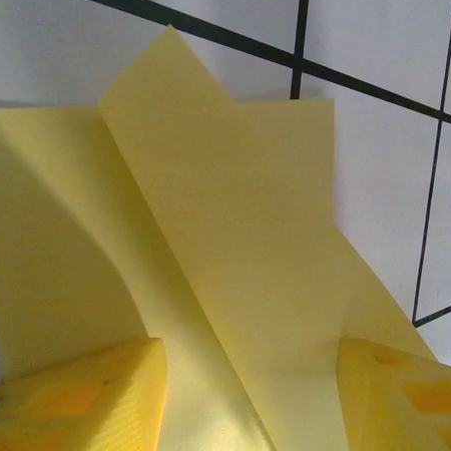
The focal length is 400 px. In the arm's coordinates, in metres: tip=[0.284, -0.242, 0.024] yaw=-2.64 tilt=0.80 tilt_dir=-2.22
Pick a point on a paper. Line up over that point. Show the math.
Paper: pixel (282, 286)
Where the gripper would land: (230, 346)
Offset right in the image ~ 0.009 m
Offset up in the image ~ 0.016 m
Image right, in the arm's axes = (cos(yaw), sin(yaw)) = (cos(-2.64), sin(-2.64)) = (-0.877, -0.481)
Image up, in the arm's axes = (-sin(yaw), cos(yaw)) = (0.481, -0.877)
Move = offset right * image right + offset up * image up = 0.009 * (-0.877, -0.481) + 0.016 * (0.481, -0.877) = (0.000, -0.018) m
Goal = tip + move = (0.284, -0.242) + (0.000, -0.018) = (0.284, -0.260) m
Length of the move = sqrt(0.000**2 + (-0.018)**2) = 0.018 m
Lined up to begin with (within 0.02 m)? 0.018 < 0.02, so yes
